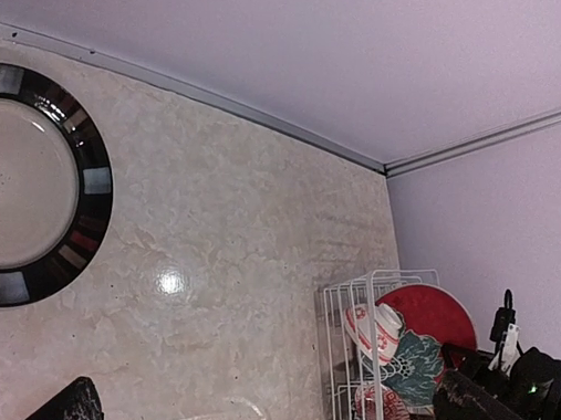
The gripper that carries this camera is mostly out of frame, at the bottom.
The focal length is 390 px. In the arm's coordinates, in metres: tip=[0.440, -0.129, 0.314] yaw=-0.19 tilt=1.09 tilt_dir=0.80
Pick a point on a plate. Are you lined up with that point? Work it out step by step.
Plate: at (10, 172)
Where the gripper would land if it went straight down: (21, 354)
Offset right in the picture: about -0.039 m
Offset up in the picture: about 0.157 m
Picture right, in the arm's axes = (cos(yaw), sin(yaw)) = (cos(-0.19), sin(-0.19)) = (0.982, -0.189)
Picture up, in the arm's axes = (-sin(yaw), cos(yaw)) = (0.189, 0.982)
Move = offset right * picture right + offset up * picture up = -0.039 * (0.982, -0.189) + 0.157 * (0.189, 0.982) = (-0.009, 0.162) m
New position = tip + move = (0.440, -0.129) + (-0.009, 0.162) = (0.431, 0.033) m
Distance to move = sqrt((-0.009)^2 + 0.162^2) = 0.162 m
Lined up (within 0.02 m)? 0.162 >= 0.02, so no
